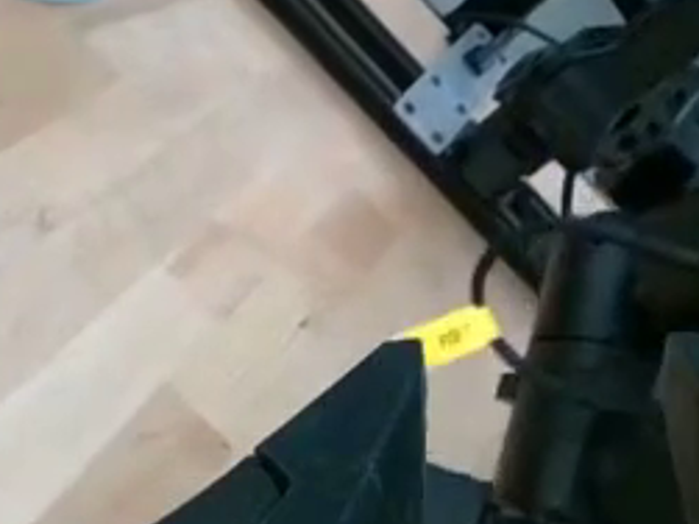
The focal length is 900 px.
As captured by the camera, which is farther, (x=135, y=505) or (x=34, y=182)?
(x=34, y=182)

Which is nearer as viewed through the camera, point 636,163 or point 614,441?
point 614,441

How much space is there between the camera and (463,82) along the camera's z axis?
727 millimetres

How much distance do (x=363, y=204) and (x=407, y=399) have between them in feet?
1.75

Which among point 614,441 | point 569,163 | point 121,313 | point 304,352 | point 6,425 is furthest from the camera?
point 569,163

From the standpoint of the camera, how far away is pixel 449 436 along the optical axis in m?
0.57

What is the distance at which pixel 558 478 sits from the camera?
0.30m

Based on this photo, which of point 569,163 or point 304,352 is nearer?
point 304,352

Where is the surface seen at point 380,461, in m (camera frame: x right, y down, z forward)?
(0.003, 0.017, 0.077)

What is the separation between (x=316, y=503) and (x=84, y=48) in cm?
51.7

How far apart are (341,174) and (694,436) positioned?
53.8 centimetres

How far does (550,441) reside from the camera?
0.30 meters

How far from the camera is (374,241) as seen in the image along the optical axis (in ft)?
2.01

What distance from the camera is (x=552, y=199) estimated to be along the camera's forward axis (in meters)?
0.73

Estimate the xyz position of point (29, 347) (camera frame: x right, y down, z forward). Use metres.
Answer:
(-0.145, 0.038, 0.436)

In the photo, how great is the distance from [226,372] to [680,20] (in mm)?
340

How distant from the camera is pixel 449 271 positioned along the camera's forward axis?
0.64m

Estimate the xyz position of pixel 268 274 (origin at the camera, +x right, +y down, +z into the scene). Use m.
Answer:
(-0.045, 0.007, 0.543)

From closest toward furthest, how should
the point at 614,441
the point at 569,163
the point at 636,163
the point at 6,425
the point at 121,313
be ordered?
1. the point at 614,441
2. the point at 636,163
3. the point at 6,425
4. the point at 121,313
5. the point at 569,163

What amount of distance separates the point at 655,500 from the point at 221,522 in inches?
10.15

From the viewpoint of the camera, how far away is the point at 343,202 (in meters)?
0.61

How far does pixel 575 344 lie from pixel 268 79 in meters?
0.38

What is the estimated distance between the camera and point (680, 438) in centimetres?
9.8
